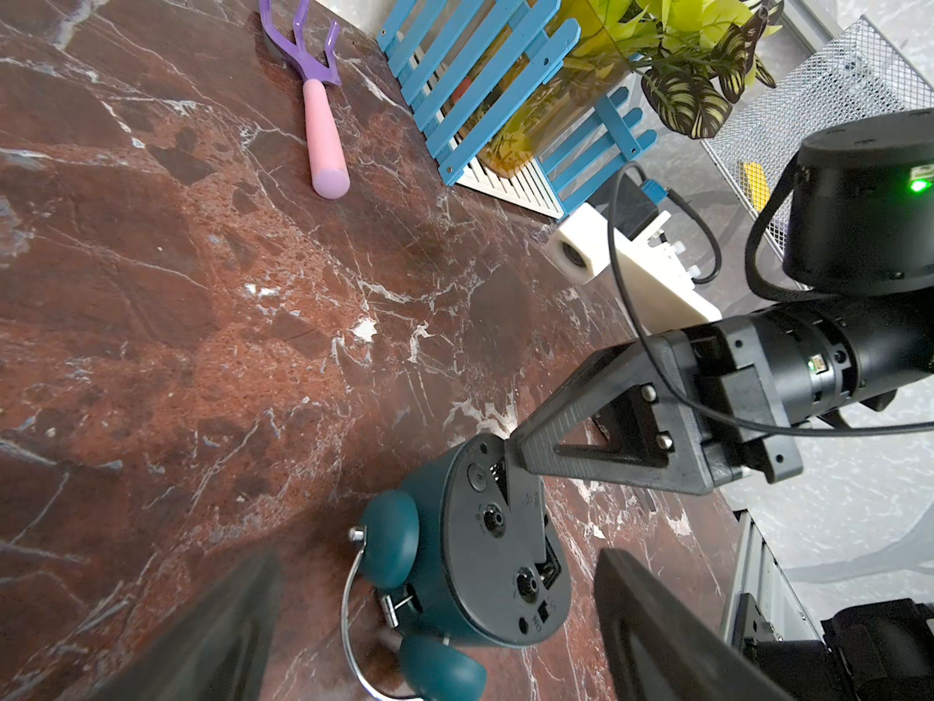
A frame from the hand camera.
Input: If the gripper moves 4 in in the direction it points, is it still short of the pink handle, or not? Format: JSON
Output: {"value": true}
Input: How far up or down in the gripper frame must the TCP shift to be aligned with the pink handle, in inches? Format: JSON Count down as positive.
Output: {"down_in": -3.0}
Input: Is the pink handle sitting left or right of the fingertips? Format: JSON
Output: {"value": "left"}
